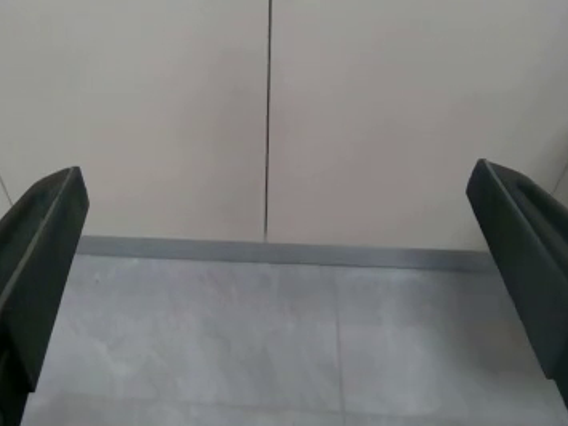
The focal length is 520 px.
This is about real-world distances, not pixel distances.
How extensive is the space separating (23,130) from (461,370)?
788 millimetres

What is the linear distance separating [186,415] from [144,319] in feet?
0.629

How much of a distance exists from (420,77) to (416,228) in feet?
0.942

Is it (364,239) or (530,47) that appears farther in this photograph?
(364,239)

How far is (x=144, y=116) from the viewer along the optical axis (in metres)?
0.703

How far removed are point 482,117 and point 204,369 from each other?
0.576 m

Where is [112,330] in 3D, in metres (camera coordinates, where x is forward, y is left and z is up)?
(0.900, 0.303, -0.208)

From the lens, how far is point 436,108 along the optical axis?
2.313 ft

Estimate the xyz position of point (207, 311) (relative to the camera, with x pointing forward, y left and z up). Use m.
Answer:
(0.939, 0.140, -0.178)

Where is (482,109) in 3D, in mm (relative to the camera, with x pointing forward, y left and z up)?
(709, -261, 137)

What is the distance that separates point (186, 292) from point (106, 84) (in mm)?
437

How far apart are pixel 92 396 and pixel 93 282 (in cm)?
22.2

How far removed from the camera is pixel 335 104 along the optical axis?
69.8 centimetres

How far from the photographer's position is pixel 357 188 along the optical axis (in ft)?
2.649

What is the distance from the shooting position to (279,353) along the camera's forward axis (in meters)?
0.894

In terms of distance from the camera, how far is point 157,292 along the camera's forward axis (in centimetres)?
95.8

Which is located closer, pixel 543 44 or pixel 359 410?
pixel 543 44

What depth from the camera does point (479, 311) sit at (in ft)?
3.179

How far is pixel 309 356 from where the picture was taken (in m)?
0.892

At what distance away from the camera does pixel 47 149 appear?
2.427 feet

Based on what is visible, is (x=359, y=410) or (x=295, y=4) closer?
(x=295, y=4)
